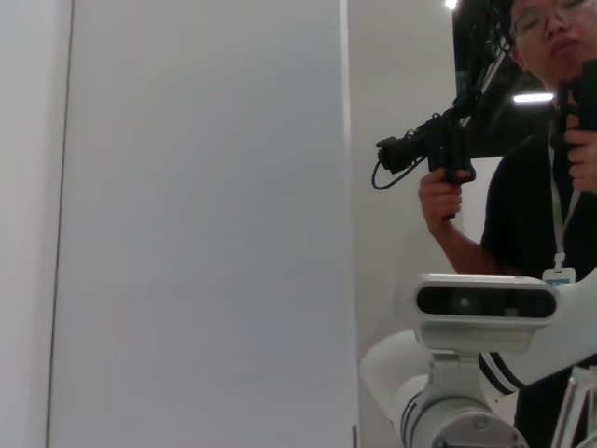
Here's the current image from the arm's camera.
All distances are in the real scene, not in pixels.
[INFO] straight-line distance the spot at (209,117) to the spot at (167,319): 0.277 metres.
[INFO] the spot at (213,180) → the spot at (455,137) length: 0.378 metres.
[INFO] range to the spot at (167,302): 0.745 metres.
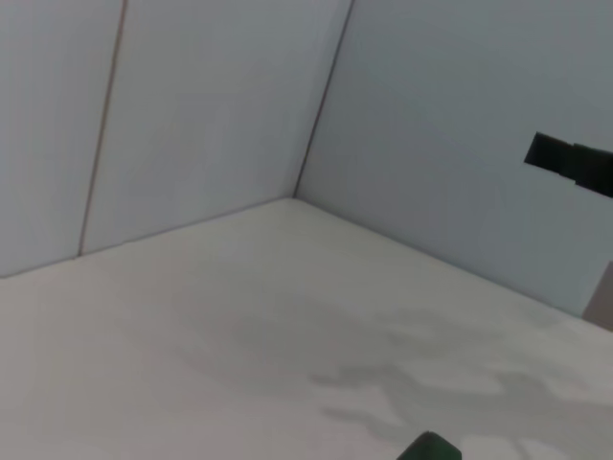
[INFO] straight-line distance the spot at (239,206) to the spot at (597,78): 0.417 metres.
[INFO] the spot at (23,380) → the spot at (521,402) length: 0.358 metres.
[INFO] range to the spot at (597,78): 0.637 metres.
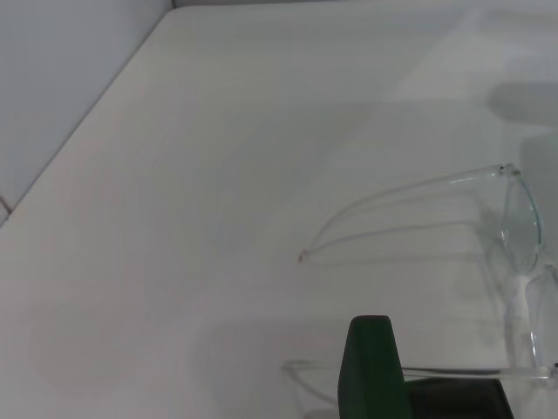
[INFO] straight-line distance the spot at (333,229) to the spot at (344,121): 0.133 metres.
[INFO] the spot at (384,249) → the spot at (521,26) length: 0.342 metres.
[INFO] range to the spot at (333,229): 0.387 metres.
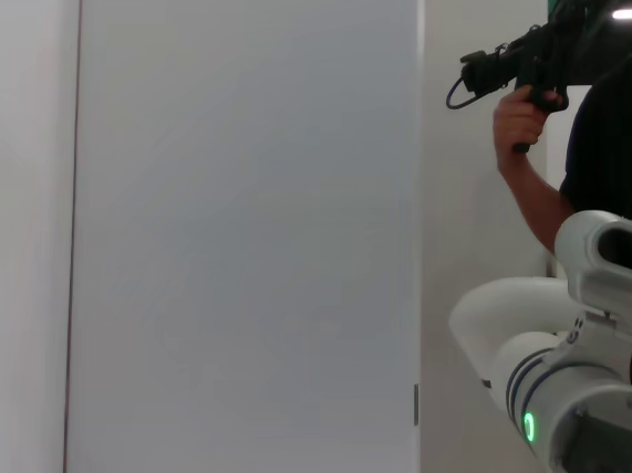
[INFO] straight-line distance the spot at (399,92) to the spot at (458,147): 0.814 metres.
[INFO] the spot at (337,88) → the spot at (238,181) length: 0.150 metres.
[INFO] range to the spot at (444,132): 1.525 metres.
